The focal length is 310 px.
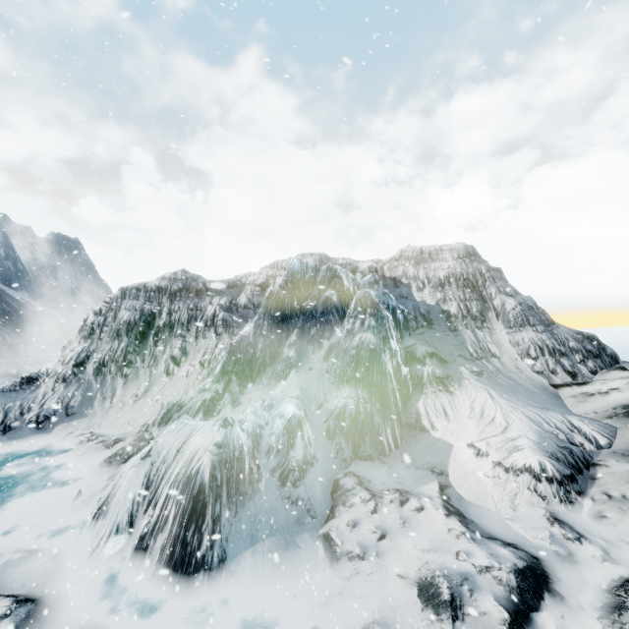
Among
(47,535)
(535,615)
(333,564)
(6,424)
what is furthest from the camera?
(6,424)

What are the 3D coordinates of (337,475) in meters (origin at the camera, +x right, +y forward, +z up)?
(0.45, 6.12, -3.13)

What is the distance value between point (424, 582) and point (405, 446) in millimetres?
3471

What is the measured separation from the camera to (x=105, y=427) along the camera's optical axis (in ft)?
31.7

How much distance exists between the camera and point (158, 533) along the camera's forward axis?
475 cm

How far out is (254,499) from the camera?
5211mm

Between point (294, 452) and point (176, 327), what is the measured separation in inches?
346

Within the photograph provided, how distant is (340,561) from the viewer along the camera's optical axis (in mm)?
4363

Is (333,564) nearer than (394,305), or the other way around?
(333,564)

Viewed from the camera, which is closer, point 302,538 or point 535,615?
point 535,615

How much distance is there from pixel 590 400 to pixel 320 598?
825 cm

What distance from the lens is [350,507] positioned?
17.0 feet

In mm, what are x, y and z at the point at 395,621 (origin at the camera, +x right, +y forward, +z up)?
(911, 3535, -3452)

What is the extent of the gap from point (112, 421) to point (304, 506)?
25.4 ft

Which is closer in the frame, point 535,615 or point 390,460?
point 535,615

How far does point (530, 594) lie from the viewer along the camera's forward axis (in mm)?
3656

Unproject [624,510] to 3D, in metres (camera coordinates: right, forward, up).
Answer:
(4.86, 4.93, -3.07)

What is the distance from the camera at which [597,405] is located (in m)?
7.85

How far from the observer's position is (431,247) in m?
13.5

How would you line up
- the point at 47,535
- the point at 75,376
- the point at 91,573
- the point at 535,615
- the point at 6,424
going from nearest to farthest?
the point at 535,615, the point at 91,573, the point at 47,535, the point at 6,424, the point at 75,376

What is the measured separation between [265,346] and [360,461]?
15.0 ft

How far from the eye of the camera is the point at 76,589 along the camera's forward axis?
440 centimetres

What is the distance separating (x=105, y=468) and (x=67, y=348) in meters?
7.89
